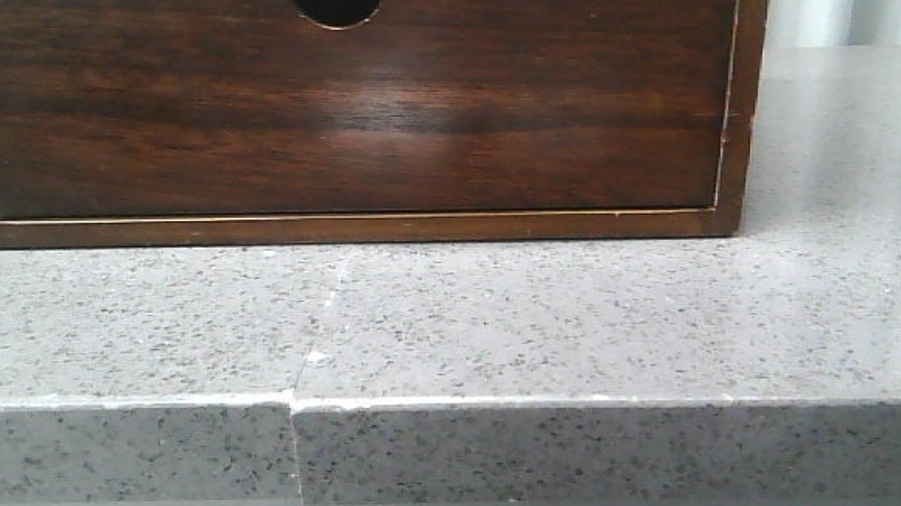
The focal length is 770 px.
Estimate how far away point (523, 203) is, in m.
0.343
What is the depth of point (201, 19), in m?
0.311
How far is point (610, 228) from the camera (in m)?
0.344
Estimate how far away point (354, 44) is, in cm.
31.4
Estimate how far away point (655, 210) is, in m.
0.343
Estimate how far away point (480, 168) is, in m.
0.337
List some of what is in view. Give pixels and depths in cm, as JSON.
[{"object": "lower wooden drawer", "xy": [218, 97], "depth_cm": 32.2}, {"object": "dark wooden drawer cabinet", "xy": [595, 63], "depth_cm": 31.9}]
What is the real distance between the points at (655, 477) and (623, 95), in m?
0.159
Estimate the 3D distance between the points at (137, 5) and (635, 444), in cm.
25.6
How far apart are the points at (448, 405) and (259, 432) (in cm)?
6.2
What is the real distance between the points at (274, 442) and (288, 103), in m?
0.147
